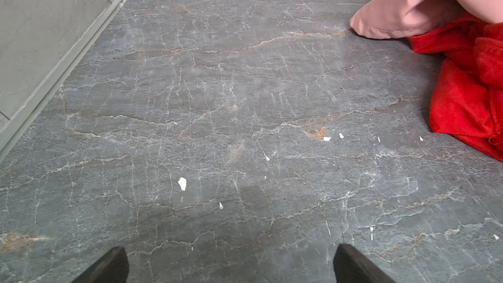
Input: Given the red cloth at pixel (x=485, y=93), is the salmon-pink garment at pixel (x=385, y=17) left or right of it in the image?
Output: left
Input: If the goal is to widen the gap to the red cloth at pixel (x=485, y=93), should the gripper travel up or down in the image?
Output: down
Input: In the image, going from the salmon-pink garment at pixel (x=385, y=17) to the red cloth at pixel (x=485, y=93), is the direction up or down?
Output: down
